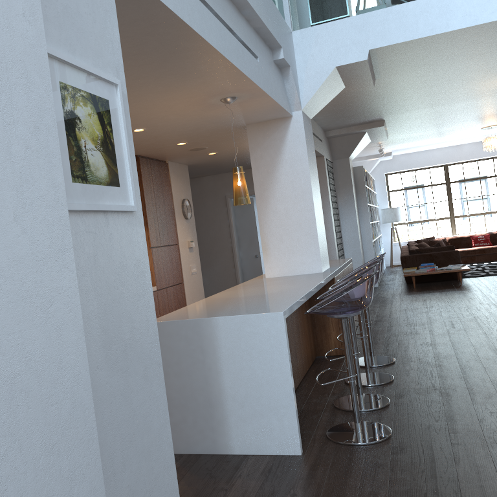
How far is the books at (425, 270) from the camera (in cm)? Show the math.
Edge pixels: (416, 270), (437, 269)
True size ≈ 38.9 cm
Apparent size = √((437 − 416)² + (270 − 269)²) = 21 px
Focal length ≈ 570 px
Distance = focal length × true size / apparent size = 570 × 38.9 / 21 = 1055.9 cm
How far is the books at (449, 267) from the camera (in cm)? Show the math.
Edge pixels: (438, 268), (461, 267)
True size ≈ 42.0 cm
Apparent size = √((461 − 438)² + (268 − 267)²) = 23 px
Distance = focal length × true size / apparent size = 570 × 42.0 / 23 = 1040.9 cm
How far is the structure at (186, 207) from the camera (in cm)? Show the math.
Edge pixels: (186, 198), (187, 219)
True size ≈ 31.0 cm
Apparent size = √((187 − 186)² + (219 − 198)²) = 21 px
Distance = focal length × true size / apparent size = 570 × 31.0 / 21 = 841.4 cm
